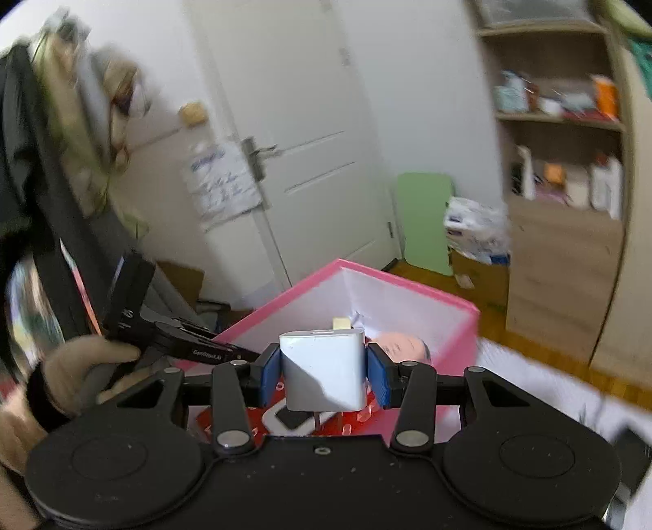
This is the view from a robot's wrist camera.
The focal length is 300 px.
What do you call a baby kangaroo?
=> A joey
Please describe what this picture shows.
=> A black gripper holds a white block over a pink and white box in a room with a white door, hanging clothes and a shelf unit, while a gloved hand holds another black device at the left.
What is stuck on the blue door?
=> The door is white, not blue.
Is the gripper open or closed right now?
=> Closed on a white block.
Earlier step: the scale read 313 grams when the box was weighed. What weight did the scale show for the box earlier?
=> 313 grams
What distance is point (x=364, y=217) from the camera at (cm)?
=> roughly 169.7 centimeters
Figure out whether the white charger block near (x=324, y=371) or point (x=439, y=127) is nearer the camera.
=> the white charger block near (x=324, y=371)
